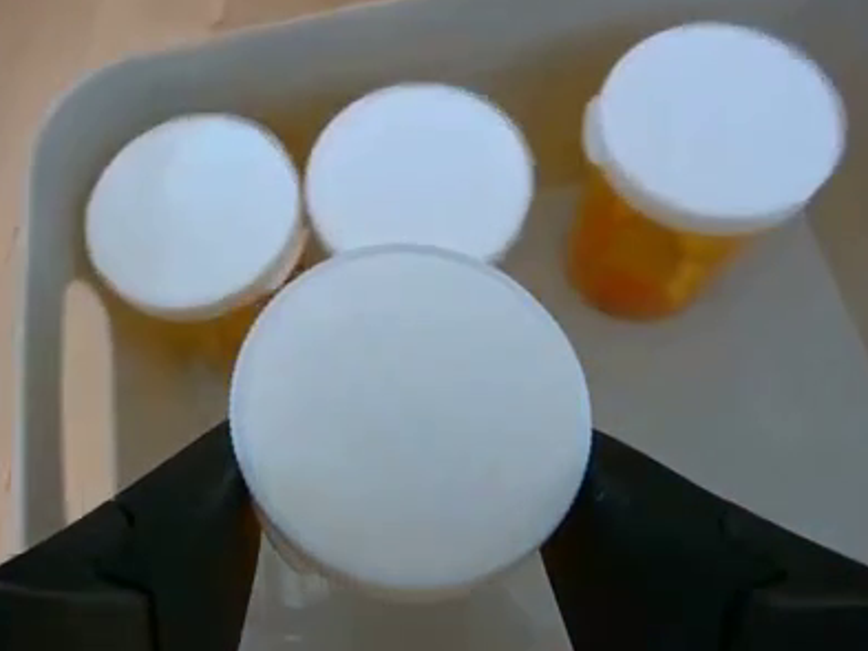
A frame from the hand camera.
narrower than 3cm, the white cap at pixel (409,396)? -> No.
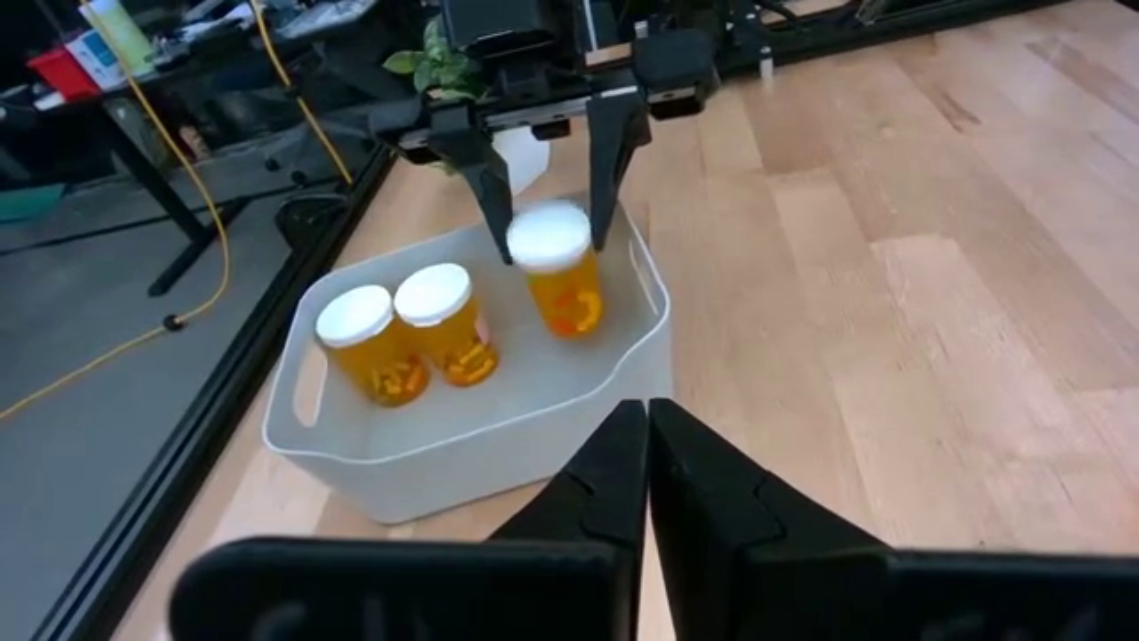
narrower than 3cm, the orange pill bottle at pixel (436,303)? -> No.
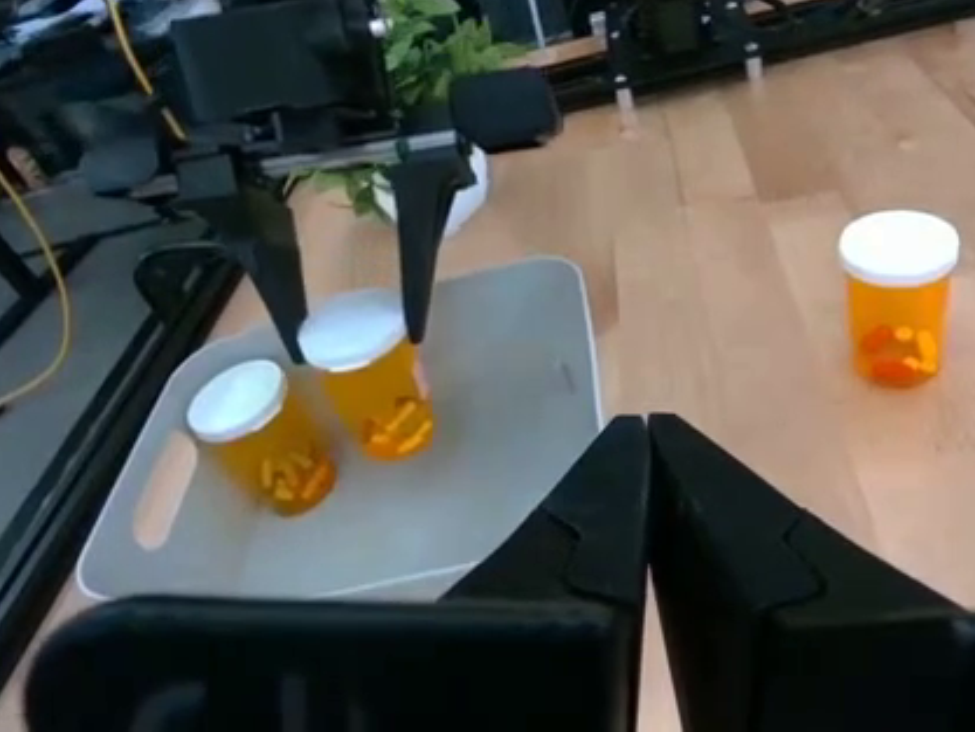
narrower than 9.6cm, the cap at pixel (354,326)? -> Yes.
